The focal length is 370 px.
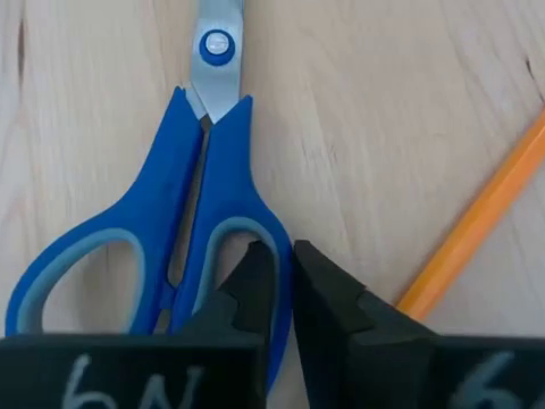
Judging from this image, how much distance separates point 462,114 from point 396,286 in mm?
55

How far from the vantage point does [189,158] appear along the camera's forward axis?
102mm

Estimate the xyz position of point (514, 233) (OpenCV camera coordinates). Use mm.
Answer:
(66, 8, 106)

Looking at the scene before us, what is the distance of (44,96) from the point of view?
115 millimetres

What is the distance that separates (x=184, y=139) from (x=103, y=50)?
0.152 ft

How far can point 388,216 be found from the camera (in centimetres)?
10.8

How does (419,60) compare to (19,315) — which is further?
(419,60)

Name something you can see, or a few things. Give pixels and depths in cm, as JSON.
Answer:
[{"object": "orange pencil", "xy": [502, 193], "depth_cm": 10.6}]

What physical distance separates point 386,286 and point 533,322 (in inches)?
1.50

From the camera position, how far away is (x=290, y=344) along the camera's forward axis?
0.331 ft

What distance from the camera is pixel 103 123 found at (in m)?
0.113

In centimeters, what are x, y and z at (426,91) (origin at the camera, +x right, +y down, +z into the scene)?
(4.6, -3.4, 11.4)

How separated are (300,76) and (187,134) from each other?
1.57 inches

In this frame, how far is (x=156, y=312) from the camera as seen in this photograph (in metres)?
0.095

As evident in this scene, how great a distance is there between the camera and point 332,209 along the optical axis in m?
0.108

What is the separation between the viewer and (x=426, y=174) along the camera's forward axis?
0.110 meters

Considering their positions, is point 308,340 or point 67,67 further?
point 67,67
